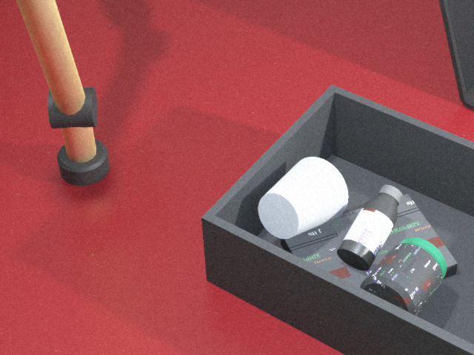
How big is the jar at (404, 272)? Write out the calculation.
Real span ≈ 7.1 cm
Edges: (384, 257), (432, 294)
Span in pixels = √((432 - 384)² + (294 - 257)²) = 61 px
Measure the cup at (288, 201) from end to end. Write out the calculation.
Real span ≈ 11.7 cm
Edges: (259, 214), (343, 178)
Span in pixels = √((343 - 259)² + (214 - 178)²) = 91 px
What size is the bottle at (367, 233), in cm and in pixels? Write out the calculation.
Real span ≈ 11.6 cm
Edges: (349, 265), (395, 187)
Span in pixels = √((395 - 349)² + (265 - 187)²) = 91 px
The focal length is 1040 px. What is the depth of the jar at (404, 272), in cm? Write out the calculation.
Depth = focal length × real span / span in pixels = 1040 × 7.1 / 61 = 121.0 cm
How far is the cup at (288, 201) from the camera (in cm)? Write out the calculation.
Depth = focal length × real span / span in pixels = 1040 × 11.7 / 91 = 133.7 cm
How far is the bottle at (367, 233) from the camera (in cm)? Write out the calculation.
Depth = focal length × real span / span in pixels = 1040 × 11.6 / 91 = 132.6 cm
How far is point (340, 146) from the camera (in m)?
1.48
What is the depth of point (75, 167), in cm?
144.8
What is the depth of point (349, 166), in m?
1.48
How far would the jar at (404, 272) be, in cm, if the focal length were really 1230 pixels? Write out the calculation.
Depth = focal length × real span / span in pixels = 1230 × 7.1 / 61 = 143.2 cm
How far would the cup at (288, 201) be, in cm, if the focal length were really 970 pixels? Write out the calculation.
Depth = focal length × real span / span in pixels = 970 × 11.7 / 91 = 124.7 cm
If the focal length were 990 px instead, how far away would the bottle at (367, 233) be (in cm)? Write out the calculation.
Depth = focal length × real span / span in pixels = 990 × 11.6 / 91 = 126.2 cm
